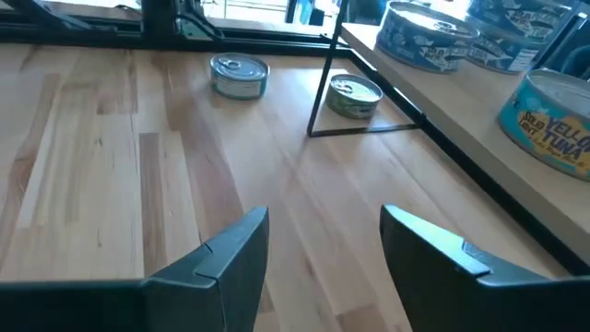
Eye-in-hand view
Vertical end effector aim correction toward the shelf leg at (323,84) (wrist cam)	up
fingers to the shelf leg at (323,84) forward along the gripper's axis	28.1 centimeters
left or right from the fingertips to the board at (498,152)	right
